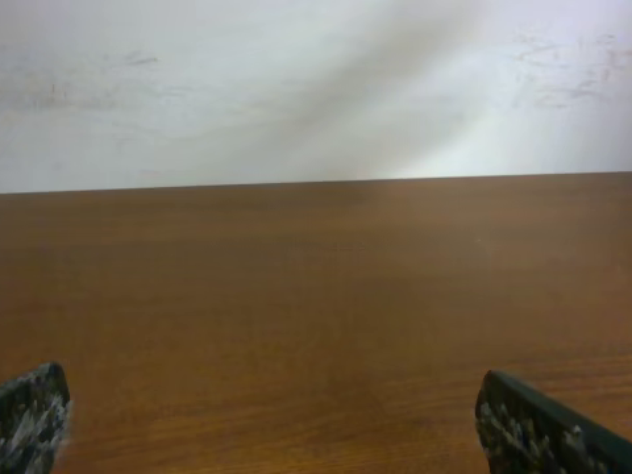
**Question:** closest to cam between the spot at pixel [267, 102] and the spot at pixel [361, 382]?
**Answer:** the spot at pixel [361, 382]

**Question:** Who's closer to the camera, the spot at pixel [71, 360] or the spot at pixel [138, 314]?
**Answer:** the spot at pixel [71, 360]

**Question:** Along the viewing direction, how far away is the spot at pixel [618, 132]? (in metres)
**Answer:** around 0.746 metres

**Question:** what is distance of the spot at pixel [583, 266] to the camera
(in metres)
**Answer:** around 0.492 metres

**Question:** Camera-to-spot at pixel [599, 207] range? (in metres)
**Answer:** around 0.643 metres

